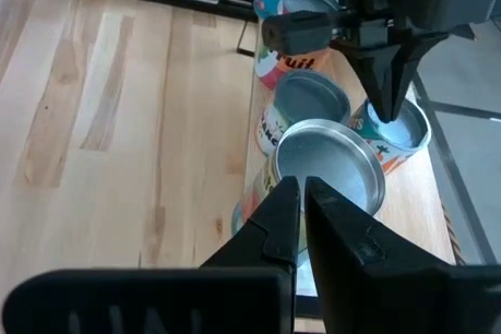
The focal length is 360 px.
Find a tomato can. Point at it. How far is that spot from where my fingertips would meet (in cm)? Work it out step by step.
Where the fingertips would meet: at (308, 198), depth ≈ 10.9 cm
Tomato can: at (307, 98), depth ≈ 28.5 cm
Ahead = object depth - fingertip depth = 28.5 - 10.9 = 17.6 cm
Right of the fingertips ≈ 1.6 cm
Down from the fingertips ≈ -5.0 cm
Distance = √(ahead² + right² + down²) = √(17.6² + 1.6² + (-5.0)²) = 18.4 cm
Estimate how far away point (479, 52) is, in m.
2.63
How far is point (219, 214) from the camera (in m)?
0.42
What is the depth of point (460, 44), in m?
2.60
